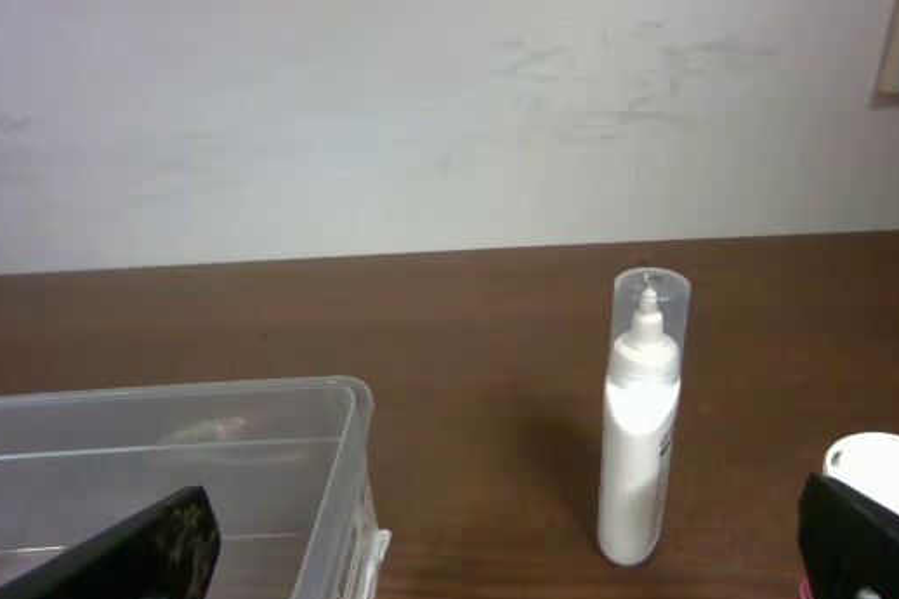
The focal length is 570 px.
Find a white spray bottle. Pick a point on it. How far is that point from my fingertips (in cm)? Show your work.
Where the fingertips would meet: at (483, 517), depth ≈ 9.5 cm
White spray bottle: at (649, 289), depth ≈ 21.9 cm
Forward = object depth - fingertip depth = 21.9 - 9.5 = 12.4 cm
Right of the fingertips ≈ 6.5 cm
Down from the fingertips ≈ -4.3 cm
Distance = √(forward² + right² + down²) = √(12.4² + 6.5² + (-4.3)²) = 14.6 cm
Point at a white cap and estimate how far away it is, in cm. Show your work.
Position in the image: (646, 349)
Edges: (643, 292), (643, 381)
Apparent size = 381 - 292 = 89 px
Real size ≈ 3.4 cm
Distance from the camera = focal length · real size / apparent size = 570 · 3.4 / 89 = 21.8 cm
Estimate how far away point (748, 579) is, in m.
0.264
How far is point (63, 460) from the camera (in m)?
0.278
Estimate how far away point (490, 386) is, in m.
0.412
